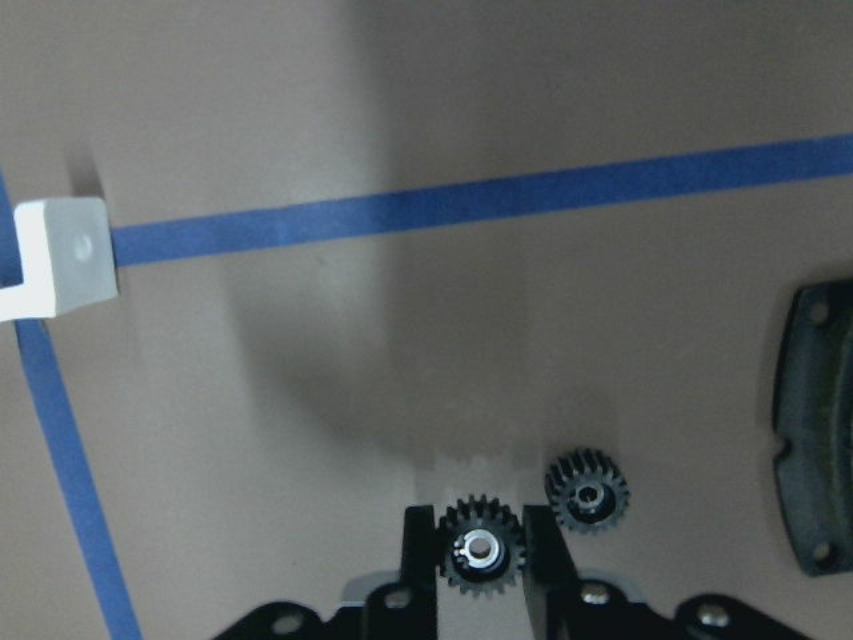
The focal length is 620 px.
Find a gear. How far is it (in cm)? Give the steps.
Location: (588, 492)
Opposite edges: (570, 452), (604, 529)
Size in pixels = sqrt((604 - 570)^2 + (529 - 452)^2) = 84 px
Actual size ≈ 2.2 cm
Depth = focal length * actual size / size in pixels = 620 * 2.2 / 84 = 16.2 cm
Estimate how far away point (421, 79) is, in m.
0.148
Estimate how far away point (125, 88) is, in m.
0.148
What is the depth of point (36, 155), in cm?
15.2
